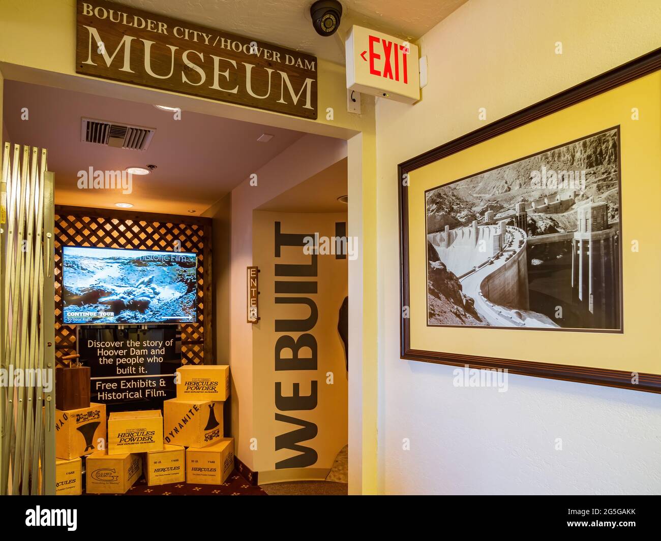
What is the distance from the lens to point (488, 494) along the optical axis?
4.69 feet

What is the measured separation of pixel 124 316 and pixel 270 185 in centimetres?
214

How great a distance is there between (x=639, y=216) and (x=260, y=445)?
3320 mm

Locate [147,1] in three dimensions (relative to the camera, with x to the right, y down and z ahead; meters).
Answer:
(-0.60, -0.89, 1.58)

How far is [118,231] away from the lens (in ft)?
15.5

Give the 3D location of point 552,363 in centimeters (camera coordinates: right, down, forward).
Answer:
(57, 24, 123)

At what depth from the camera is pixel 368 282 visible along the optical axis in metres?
2.00

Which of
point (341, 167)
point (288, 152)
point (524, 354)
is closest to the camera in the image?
point (524, 354)

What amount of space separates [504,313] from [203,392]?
3.21 metres

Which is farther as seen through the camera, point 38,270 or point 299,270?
point 299,270

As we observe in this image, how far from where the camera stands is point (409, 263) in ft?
5.89

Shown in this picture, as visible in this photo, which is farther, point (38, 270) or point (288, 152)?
point (288, 152)

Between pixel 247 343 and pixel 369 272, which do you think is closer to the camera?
pixel 369 272

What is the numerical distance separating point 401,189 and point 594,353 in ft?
3.09

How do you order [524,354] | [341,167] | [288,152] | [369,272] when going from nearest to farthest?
[524,354]
[369,272]
[341,167]
[288,152]

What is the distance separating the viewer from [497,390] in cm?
142

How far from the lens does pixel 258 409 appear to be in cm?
376

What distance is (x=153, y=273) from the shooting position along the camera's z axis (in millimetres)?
4727

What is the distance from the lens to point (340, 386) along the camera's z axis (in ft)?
13.3

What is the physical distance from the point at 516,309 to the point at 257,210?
2787 millimetres

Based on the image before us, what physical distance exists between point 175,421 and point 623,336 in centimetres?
358

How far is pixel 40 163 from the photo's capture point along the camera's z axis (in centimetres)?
165

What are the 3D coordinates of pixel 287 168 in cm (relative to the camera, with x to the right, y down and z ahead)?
(-29, -68, 320)
